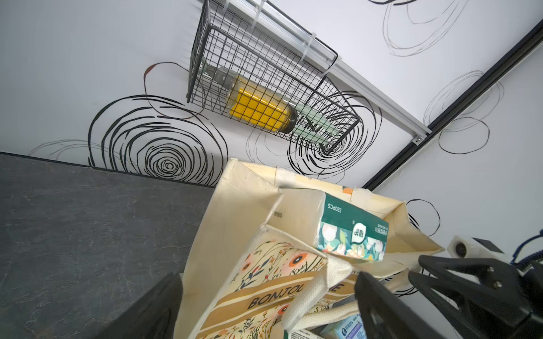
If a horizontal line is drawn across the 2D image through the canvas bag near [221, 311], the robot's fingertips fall above it.
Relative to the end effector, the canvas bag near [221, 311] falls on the left.
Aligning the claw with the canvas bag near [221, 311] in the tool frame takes 6.1 cm to the left and 16.7 cm down.
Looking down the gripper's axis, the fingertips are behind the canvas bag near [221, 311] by 7.7 cm.
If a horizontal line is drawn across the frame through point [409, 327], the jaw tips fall above it.
